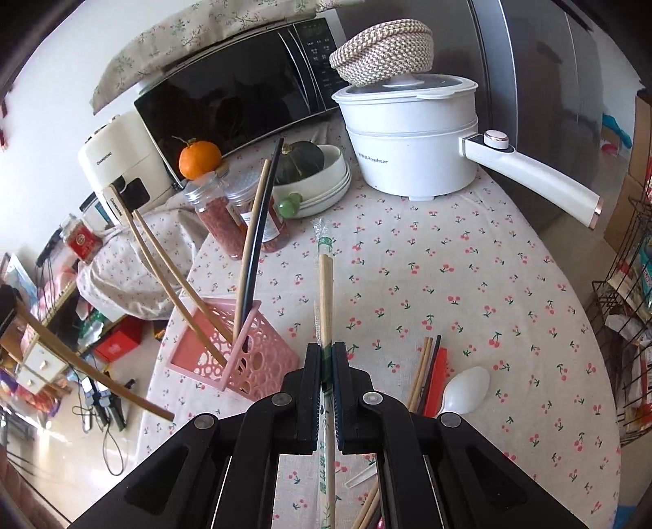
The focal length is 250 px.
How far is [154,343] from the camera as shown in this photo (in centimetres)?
80.6

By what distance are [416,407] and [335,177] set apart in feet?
1.113

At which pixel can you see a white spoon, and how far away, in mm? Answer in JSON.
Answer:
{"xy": [465, 388], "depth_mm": 179}

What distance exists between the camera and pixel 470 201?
1.090 ft

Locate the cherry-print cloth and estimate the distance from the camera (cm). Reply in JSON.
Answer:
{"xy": [468, 277], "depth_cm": 26.0}

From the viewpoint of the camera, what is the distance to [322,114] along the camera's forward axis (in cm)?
52.6

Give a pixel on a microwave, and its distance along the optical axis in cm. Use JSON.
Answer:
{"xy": [244, 94], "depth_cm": 38.8}

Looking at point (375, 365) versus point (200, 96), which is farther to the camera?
point (200, 96)

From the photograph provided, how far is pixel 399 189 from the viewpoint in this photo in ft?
1.172

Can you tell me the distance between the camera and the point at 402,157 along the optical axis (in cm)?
30.5

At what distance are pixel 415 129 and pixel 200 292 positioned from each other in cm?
40.7

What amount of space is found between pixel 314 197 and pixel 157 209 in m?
0.438

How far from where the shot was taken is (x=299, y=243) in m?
0.383

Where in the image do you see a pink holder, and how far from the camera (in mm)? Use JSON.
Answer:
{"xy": [261, 358], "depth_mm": 202}

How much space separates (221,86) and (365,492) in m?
0.663

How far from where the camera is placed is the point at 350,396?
0.080 m

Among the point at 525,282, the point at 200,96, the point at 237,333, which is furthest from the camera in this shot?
the point at 200,96

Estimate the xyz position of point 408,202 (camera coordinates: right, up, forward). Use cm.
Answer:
(12.8, 13.4, 37.2)

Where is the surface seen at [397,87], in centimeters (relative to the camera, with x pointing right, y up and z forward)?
(10.2, 29.2, 27.2)

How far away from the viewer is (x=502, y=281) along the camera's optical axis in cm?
24.0

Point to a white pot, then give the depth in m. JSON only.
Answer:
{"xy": [412, 138], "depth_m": 0.274}

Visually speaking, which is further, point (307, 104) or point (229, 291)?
point (307, 104)
